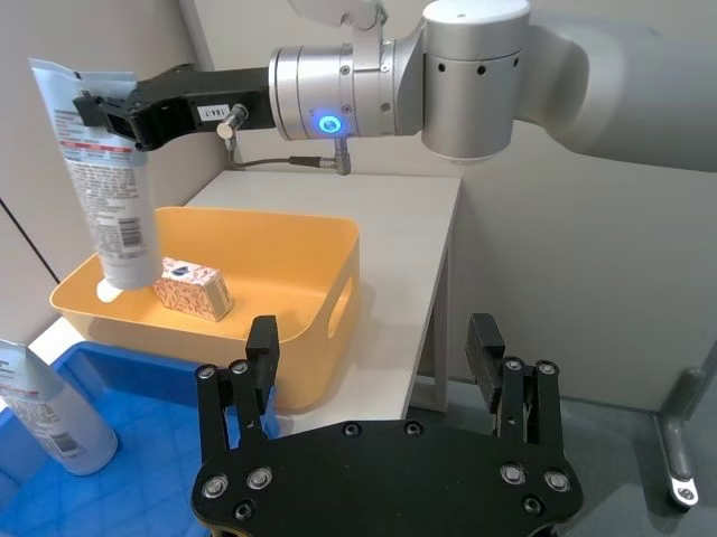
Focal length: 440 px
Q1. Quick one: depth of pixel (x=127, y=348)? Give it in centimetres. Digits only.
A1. 43.9

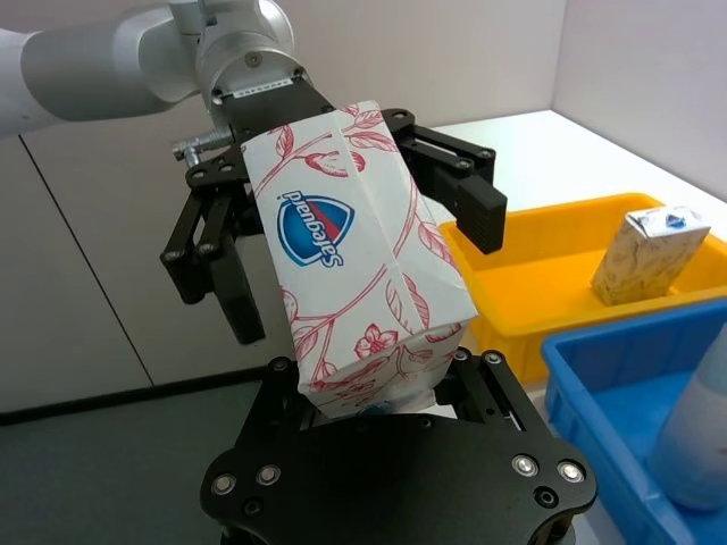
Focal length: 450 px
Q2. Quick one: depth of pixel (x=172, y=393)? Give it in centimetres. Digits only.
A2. 132.6

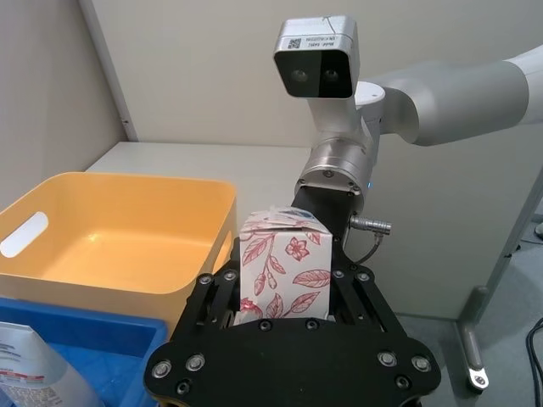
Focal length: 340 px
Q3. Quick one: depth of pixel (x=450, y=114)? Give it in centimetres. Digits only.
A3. 31.1

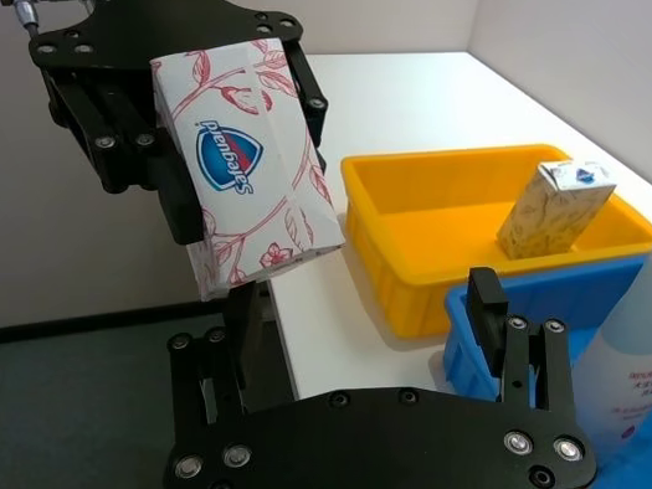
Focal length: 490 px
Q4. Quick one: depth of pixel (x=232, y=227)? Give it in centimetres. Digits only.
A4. 14.2

